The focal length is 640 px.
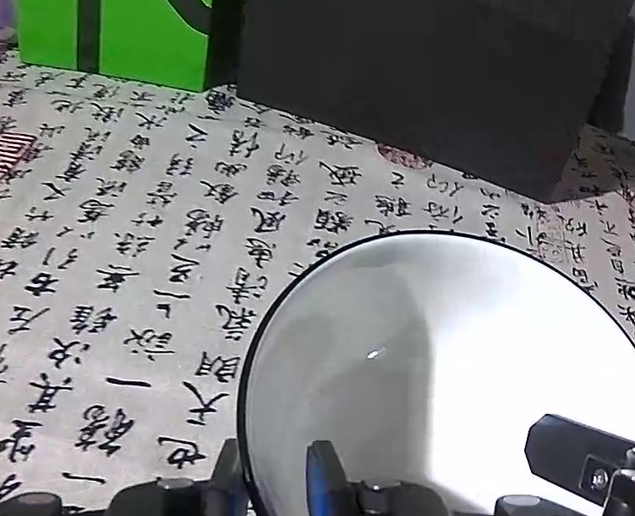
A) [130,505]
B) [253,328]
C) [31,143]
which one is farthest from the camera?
[31,143]

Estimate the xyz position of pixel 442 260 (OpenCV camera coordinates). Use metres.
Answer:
(0.037, 0.001, 0.187)

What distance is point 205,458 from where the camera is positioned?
26.4 cm

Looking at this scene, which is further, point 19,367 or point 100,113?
point 100,113

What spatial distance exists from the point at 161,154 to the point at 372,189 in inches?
5.67

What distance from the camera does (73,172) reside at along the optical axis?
1.290 feet

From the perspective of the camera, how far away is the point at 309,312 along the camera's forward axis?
0.552 ft

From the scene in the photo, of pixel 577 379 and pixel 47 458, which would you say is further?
pixel 47 458

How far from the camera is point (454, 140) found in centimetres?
45.7

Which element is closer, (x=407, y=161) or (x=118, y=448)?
(x=118, y=448)

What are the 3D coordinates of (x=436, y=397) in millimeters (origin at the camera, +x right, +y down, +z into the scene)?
(38, 43, 197)

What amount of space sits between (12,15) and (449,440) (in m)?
0.512

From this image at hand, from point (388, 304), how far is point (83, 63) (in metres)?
0.410

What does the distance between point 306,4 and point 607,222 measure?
276mm

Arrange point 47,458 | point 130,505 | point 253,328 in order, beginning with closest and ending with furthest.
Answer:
point 130,505, point 47,458, point 253,328

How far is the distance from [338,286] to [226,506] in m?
0.080

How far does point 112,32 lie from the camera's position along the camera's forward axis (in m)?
0.471

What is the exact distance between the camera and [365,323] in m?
0.184

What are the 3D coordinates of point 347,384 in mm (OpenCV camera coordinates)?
(9, 36, 183)

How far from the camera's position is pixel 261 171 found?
1.400ft

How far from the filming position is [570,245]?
43.0cm

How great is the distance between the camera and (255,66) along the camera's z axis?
0.474 m

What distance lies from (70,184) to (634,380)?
0.339m
